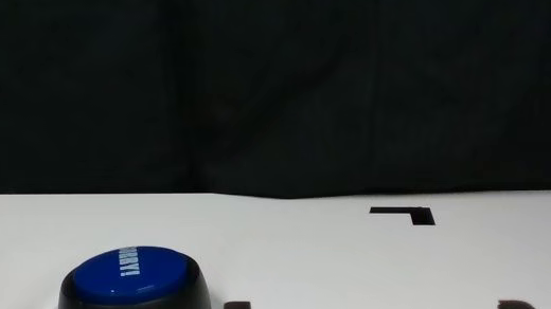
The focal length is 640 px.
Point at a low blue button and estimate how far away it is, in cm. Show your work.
Location: (128, 275)
Edge pixels: (73, 275), (185, 275)
Size in the image = 185 - 73 = 112 px
Real size ≈ 6.3 cm
Depth = focal length * real size / size in the image = 640 * 6.3 / 112 = 36.0 cm
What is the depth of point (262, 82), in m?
0.54
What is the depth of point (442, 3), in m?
0.48
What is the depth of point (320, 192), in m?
0.56
